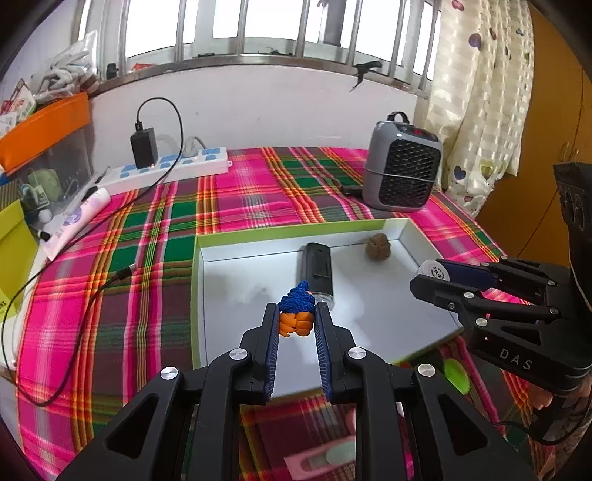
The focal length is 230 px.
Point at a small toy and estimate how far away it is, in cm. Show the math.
Pixel: (296, 306)
Endpoints: (295, 287), (298, 335)
Apparent size = sqrt((298 - 295)^2 + (335 - 287)^2) = 48 px
Actual size: about 2.6 cm
Depth = focal length * actual size / apparent size = 230 * 2.6 / 48 = 12.5 cm
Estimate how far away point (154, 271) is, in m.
0.200
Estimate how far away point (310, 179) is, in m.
0.374
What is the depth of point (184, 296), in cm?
18.7
